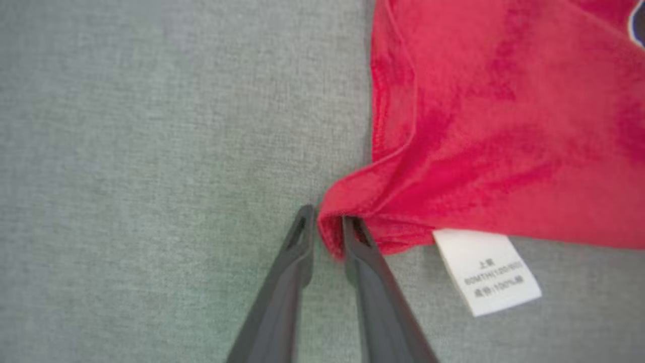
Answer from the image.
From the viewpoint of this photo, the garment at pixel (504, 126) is 0.105 m away.
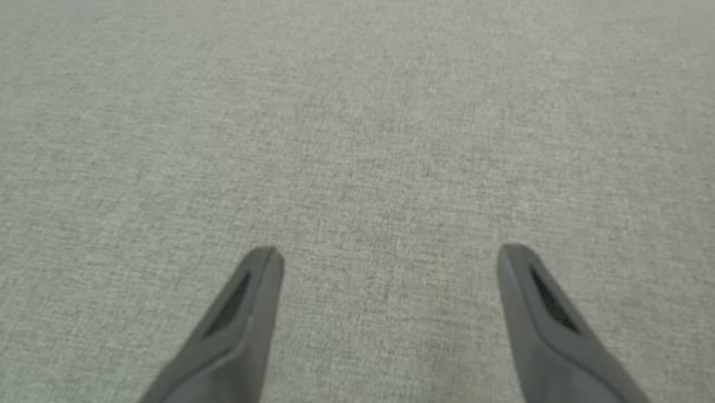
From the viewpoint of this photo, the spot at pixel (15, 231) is 0.190 m away.
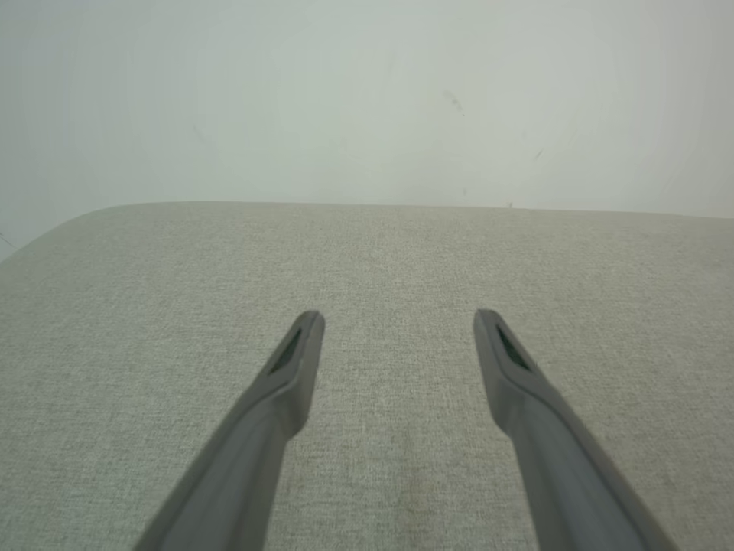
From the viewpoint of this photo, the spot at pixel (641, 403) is 0.194 m away.
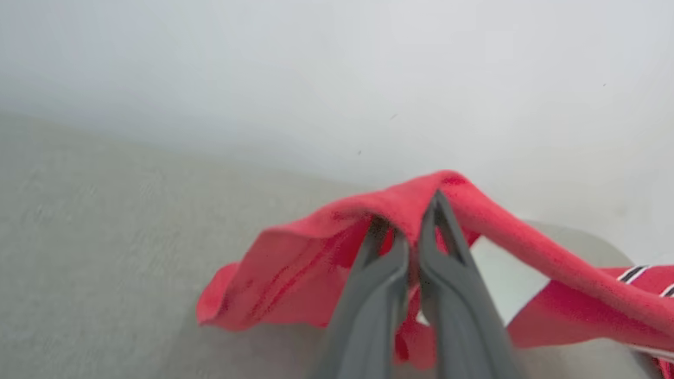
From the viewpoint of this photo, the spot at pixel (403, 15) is 0.641 m away.
